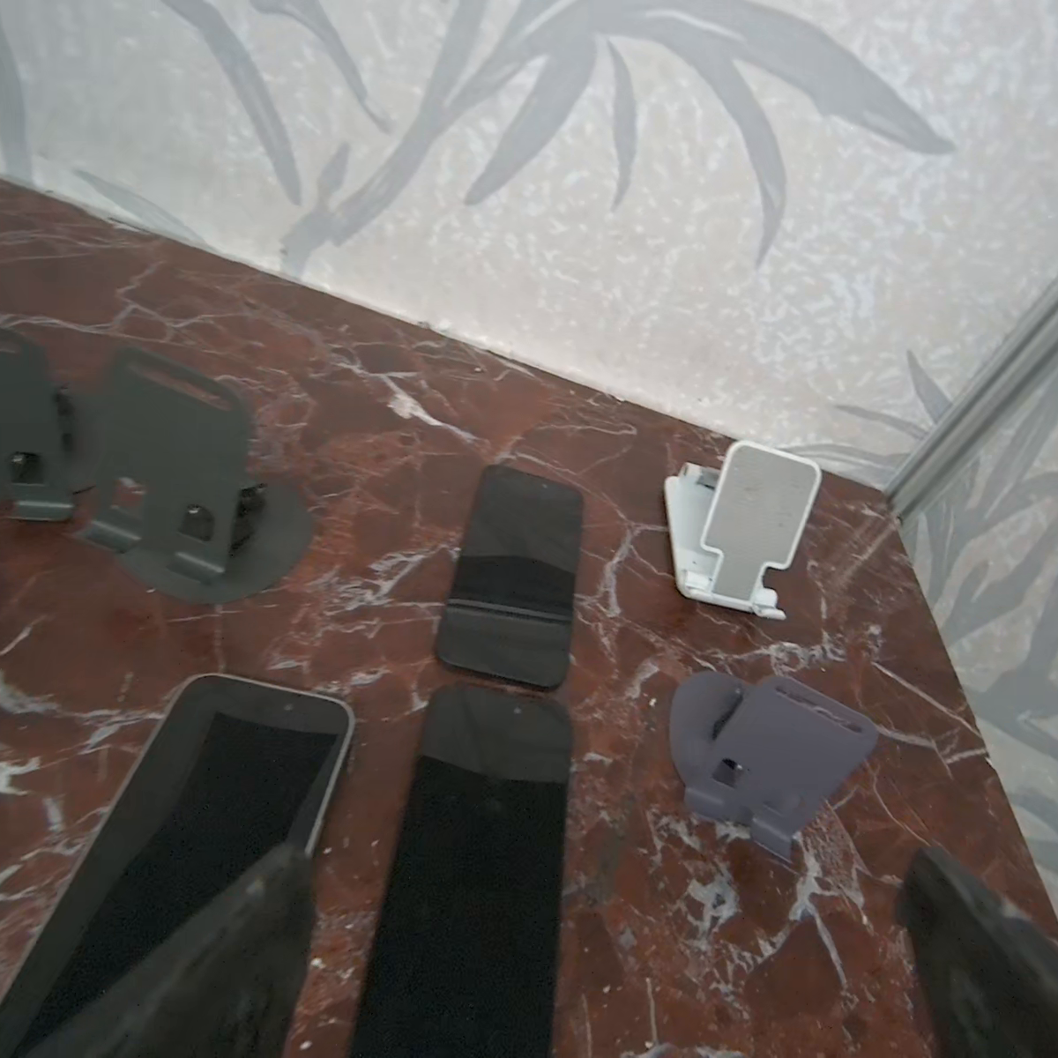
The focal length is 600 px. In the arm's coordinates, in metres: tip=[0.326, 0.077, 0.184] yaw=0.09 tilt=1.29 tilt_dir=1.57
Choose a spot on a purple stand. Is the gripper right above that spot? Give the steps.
Purple stand: pixel (772, 749)
Where the gripper would land: below the image
Gap right in the image ~ 0.125 m
Gap up in the image ~ 0.100 m
Image right, in the arm's axes = (cos(yaw), sin(yaw)) = (cos(0.09), sin(0.09)) = (0.996, 0.090)
Image up, in the arm's axes = (-sin(yaw), cos(yaw)) = (-0.090, 0.996)
Move = gap right * image right + gap up * image up = 0.125 * (0.996, 0.090) + 0.100 * (-0.090, 0.996) = (0.116, 0.111) m
Goal = tip + move = (0.326, 0.077) + (0.116, 0.111) = (0.442, 0.188) m
Distance to move = sqrt(0.116**2 + 0.111**2) = 0.161 m
Lined up (within 0.02 m)? 0.161 >= 0.02, so no
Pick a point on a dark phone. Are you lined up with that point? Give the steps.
Dark phone: pixel (507, 577)
Where the gripper would land: below the image
Gap right in the image ~ -0.003 m
Gap up in the image ~ 0.203 m
Image right, in the arm's axes = (cos(yaw), sin(yaw)) = (cos(0.09), sin(0.09)) = (0.996, 0.090)
Image up, in the arm's axes = (-sin(yaw), cos(yaw)) = (-0.090, 0.996)
Move = gap right * image right + gap up * image up = -0.003 * (0.996, 0.090) + 0.203 * (-0.090, 0.996) = (-0.021, 0.202) m
Goal = tip + move = (0.326, 0.077) + (-0.021, 0.202) = (0.305, 0.279) m
Distance to move = sqrt((-0.021)**2 + 0.202**2) = 0.203 m
Lined up (within 0.02 m)? 0.203 >= 0.02, so no
